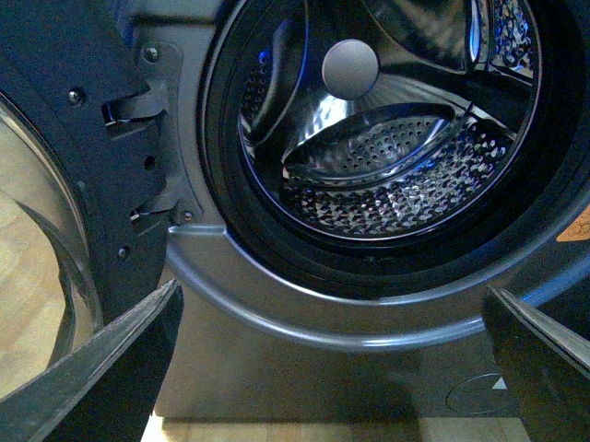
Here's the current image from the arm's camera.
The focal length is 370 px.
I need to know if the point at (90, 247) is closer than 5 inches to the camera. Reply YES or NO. NO.
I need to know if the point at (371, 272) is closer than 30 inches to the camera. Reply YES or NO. YES.
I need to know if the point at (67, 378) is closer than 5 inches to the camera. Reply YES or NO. YES.
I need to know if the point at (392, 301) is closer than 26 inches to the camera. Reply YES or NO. YES.
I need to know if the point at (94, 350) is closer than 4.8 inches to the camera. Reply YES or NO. YES.
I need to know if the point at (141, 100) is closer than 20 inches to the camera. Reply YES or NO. YES.
